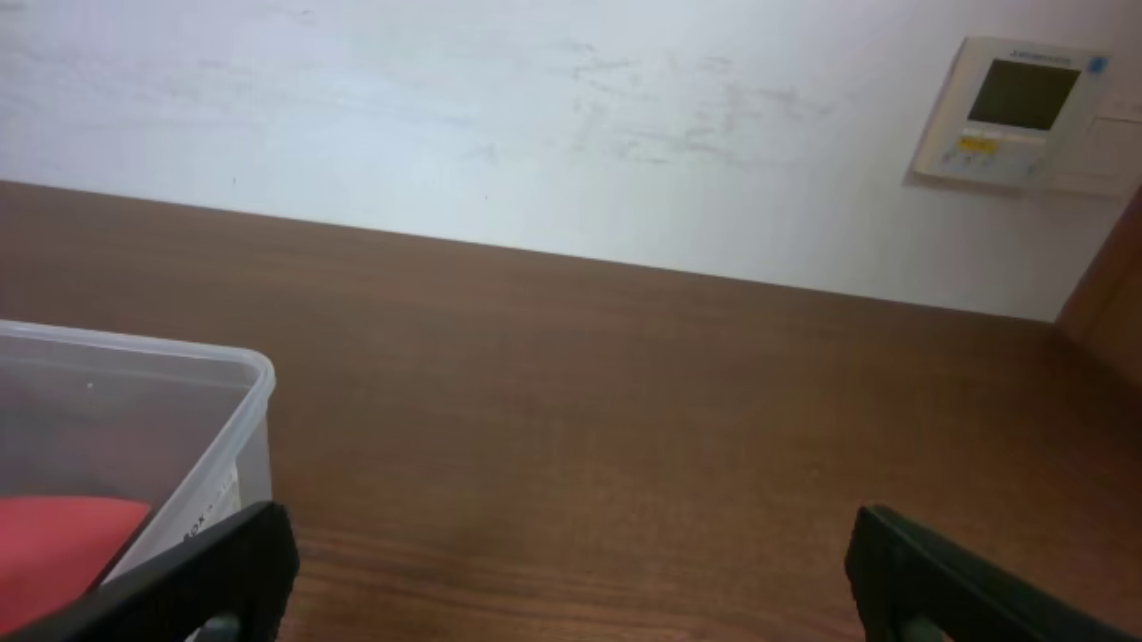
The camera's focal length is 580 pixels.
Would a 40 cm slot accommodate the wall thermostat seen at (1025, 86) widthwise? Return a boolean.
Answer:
True
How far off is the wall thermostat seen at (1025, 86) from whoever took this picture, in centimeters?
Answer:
54.0
